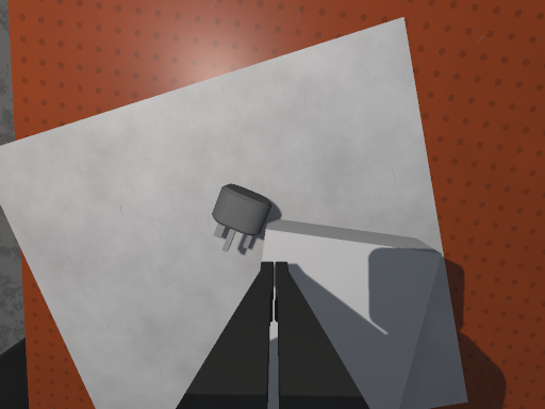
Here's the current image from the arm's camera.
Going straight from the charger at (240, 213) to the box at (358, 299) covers 10 centimeters.
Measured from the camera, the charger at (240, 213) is 17 centimeters away.
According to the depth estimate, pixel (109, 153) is 20 centimeters from the camera.
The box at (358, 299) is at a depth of 17 centimeters.
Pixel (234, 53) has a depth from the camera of 18 centimeters.
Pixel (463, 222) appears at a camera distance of 19 centimeters.
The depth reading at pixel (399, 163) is 19 centimeters.
